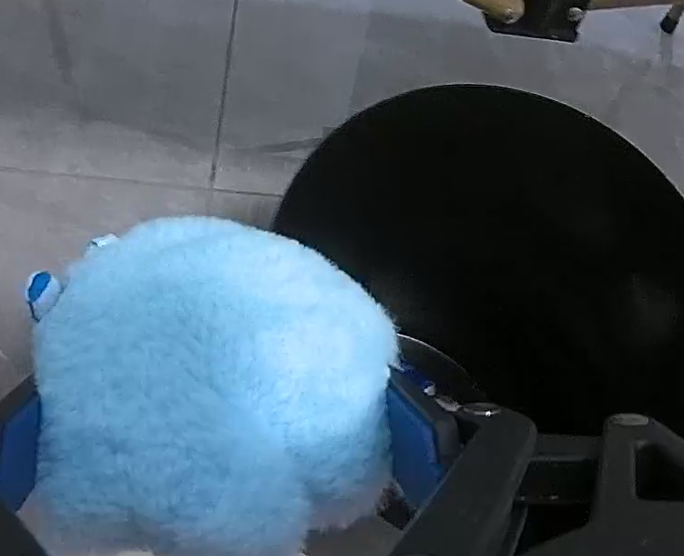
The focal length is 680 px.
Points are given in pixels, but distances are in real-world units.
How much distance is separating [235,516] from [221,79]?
1.883 feet

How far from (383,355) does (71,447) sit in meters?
0.064

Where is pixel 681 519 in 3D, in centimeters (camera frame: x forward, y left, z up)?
(7.2, -4.3, -3.0)

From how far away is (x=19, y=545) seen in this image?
2.52 inches

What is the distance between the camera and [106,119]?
587 mm

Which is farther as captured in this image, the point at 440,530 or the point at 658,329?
the point at 658,329

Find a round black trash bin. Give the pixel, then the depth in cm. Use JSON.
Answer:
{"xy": [542, 241], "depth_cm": 37.8}

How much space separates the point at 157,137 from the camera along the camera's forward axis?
1.931 ft

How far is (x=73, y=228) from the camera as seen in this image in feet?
1.754

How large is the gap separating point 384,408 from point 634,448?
5.4cm

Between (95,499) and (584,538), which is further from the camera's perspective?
(95,499)

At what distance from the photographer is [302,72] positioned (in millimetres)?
650

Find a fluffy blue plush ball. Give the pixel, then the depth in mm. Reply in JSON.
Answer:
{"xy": [207, 379], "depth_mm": 119}

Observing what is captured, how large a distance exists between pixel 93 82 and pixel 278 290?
1.825 feet

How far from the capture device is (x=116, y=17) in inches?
25.48

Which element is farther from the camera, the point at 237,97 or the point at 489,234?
the point at 237,97

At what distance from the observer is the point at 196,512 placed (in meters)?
0.111

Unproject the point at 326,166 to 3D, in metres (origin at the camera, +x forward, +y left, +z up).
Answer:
(0.289, 0.006, 0.048)

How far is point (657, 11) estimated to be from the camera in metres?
0.813
